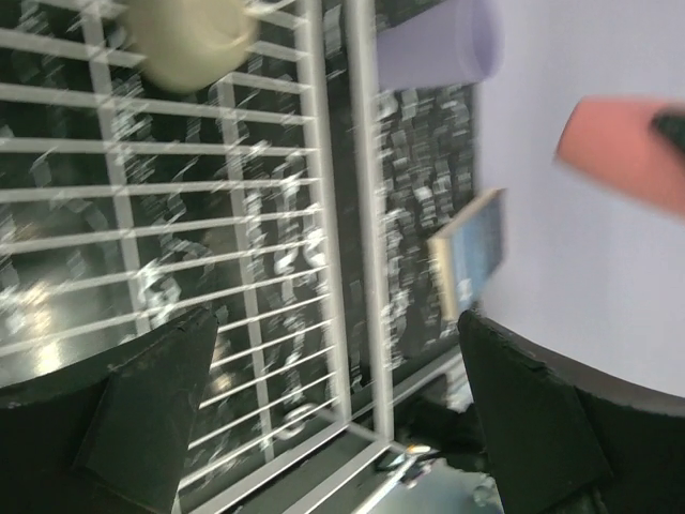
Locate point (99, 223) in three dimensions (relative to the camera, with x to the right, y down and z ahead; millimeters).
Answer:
(-169, -26, 285)

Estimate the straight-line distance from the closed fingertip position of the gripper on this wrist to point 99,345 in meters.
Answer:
0.23

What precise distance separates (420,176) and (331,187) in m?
0.18

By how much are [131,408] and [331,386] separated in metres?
0.41

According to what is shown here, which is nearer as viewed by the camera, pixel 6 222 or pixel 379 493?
pixel 6 222

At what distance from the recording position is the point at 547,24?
2.209 feet

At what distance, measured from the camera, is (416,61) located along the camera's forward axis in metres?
0.43

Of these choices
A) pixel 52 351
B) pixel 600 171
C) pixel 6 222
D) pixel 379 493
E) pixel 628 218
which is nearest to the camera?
pixel 6 222

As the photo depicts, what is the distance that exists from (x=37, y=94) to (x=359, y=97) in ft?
0.71

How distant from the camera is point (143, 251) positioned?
30.9 cm

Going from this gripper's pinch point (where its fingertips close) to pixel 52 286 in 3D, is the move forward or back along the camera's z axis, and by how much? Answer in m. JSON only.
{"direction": "forward", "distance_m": 0.119}

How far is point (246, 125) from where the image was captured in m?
0.37

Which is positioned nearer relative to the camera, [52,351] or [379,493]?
[52,351]

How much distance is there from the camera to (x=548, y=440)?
8.5 cm

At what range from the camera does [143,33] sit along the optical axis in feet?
0.76

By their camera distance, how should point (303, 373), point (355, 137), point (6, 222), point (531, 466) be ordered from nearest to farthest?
point (531, 466) → point (6, 222) → point (303, 373) → point (355, 137)

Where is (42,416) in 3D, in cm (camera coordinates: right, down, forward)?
(-4.5, 2.3, 6.1)

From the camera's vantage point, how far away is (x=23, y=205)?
253 mm

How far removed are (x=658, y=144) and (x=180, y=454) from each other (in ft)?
1.13

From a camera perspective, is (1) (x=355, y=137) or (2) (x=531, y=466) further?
(1) (x=355, y=137)

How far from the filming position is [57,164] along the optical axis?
0.26 metres

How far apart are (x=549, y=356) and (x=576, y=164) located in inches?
11.26

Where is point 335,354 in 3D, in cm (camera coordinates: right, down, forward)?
(-0.8, 9.2, 40.7)

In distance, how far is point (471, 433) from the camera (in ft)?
1.68

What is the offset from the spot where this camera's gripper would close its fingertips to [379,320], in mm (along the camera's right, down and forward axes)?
(32, 32, 211)

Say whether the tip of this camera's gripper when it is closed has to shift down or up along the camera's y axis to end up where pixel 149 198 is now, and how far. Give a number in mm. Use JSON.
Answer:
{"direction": "up", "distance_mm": 66}

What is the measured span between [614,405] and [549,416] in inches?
0.79
